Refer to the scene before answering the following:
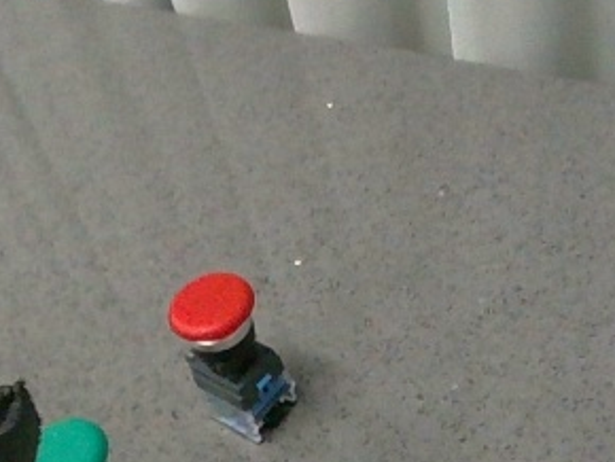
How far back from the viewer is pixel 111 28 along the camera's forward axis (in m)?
0.761

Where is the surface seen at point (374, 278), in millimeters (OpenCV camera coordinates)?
(36, 26, 460)

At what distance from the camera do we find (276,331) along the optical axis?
0.444 meters

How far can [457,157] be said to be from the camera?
1.720ft

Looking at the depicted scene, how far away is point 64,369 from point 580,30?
0.403 meters

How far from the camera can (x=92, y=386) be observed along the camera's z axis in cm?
43.7

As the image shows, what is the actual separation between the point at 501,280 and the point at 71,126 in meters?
0.371

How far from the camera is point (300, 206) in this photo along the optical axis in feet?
1.704

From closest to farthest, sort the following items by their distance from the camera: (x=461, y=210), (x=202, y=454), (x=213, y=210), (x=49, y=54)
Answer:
(x=202, y=454)
(x=461, y=210)
(x=213, y=210)
(x=49, y=54)

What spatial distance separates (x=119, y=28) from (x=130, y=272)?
0.334 metres

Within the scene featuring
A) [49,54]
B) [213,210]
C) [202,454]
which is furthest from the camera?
[49,54]

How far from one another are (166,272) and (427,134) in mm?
189

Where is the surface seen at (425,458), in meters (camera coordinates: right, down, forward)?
(0.051, 0.099, 0.369)

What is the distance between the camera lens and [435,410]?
38.8 cm

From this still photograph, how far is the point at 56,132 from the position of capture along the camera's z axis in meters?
0.650

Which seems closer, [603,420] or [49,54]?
[603,420]

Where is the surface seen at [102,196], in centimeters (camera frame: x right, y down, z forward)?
(-13.9, -2.4, 57.2)

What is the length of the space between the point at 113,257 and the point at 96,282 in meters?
0.022

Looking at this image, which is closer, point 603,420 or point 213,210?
point 603,420

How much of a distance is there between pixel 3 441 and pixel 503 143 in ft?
1.542

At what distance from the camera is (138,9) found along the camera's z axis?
0.778 metres

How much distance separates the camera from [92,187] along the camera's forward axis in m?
0.583
